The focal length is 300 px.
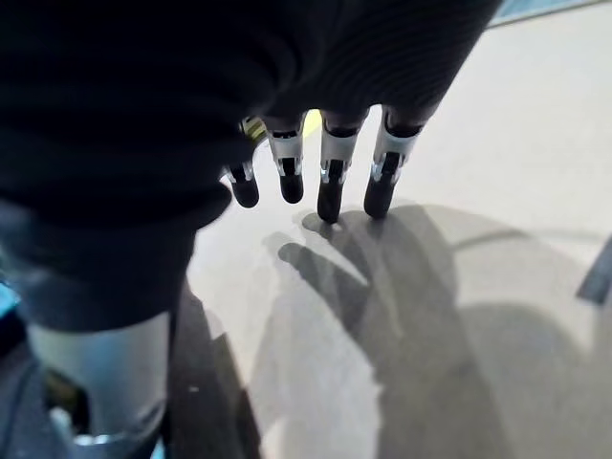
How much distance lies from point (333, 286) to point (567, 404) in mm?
83

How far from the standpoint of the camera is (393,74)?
0.079m

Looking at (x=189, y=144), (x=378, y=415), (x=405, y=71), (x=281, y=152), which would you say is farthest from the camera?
(x=281, y=152)

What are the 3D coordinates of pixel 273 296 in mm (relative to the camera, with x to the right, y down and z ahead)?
(-9, 26, 151)

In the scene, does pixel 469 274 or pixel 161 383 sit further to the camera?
pixel 469 274

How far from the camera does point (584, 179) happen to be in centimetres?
11.2

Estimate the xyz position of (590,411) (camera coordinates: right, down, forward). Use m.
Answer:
(0.078, 0.044, 0.077)

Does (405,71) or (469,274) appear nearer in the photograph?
(405,71)

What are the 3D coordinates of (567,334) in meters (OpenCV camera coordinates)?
(0.081, 0.026, 0.088)

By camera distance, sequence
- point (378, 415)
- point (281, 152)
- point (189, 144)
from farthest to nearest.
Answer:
point (281, 152)
point (378, 415)
point (189, 144)

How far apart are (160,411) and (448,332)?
97 millimetres

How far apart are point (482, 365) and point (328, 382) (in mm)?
51

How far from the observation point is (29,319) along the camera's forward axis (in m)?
0.068

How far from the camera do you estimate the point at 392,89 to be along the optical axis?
0.084m

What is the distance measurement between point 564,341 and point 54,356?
13.8cm

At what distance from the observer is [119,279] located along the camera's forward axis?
0.206ft

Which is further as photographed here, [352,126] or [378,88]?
[352,126]

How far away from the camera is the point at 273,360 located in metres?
0.129

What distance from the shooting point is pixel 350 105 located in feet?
0.297

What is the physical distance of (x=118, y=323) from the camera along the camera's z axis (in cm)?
7.0

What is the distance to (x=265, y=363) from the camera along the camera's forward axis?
0.426 feet

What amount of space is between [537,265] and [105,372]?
13.6 cm
